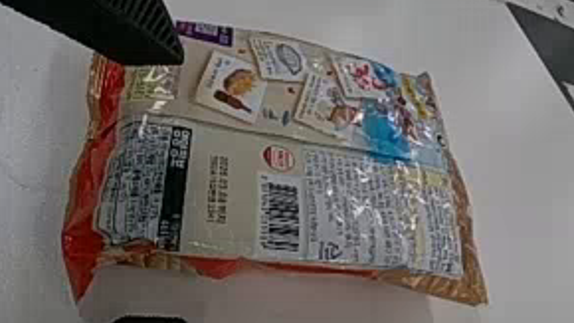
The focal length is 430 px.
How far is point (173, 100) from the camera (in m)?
0.197
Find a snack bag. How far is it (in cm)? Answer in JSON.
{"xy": [266, 161], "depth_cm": 19.9}
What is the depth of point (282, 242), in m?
0.183
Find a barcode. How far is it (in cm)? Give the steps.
Position in the image: (278, 189)
Edges: (262, 215), (299, 215)
Size in pixels = 299 - 262 = 37 px
True size: about 1.6 cm
Depth = focal length * true size / size in pixels = 430 * 1.6 / 37 = 18.6 cm
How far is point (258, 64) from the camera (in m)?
0.231
